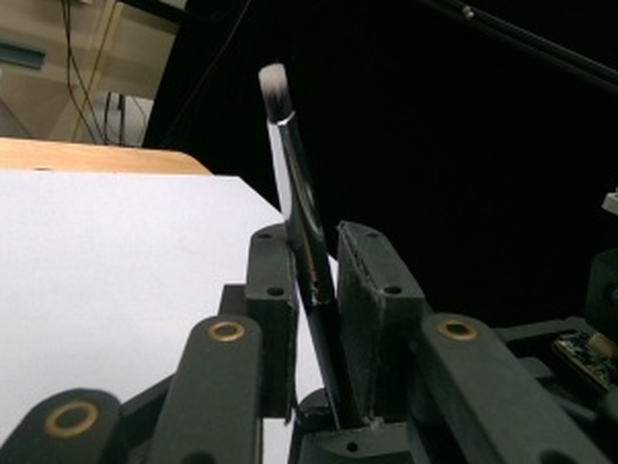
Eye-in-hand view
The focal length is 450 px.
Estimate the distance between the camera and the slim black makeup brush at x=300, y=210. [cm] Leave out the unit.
9.1
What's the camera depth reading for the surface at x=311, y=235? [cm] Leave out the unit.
9.2
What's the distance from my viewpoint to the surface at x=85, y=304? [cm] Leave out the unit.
28.1
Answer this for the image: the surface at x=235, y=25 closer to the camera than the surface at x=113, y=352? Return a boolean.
false
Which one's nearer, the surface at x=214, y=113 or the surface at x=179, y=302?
surface at x=179, y=302
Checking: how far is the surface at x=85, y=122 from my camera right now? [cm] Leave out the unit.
153.9
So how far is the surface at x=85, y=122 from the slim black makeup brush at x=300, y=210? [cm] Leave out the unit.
170.6
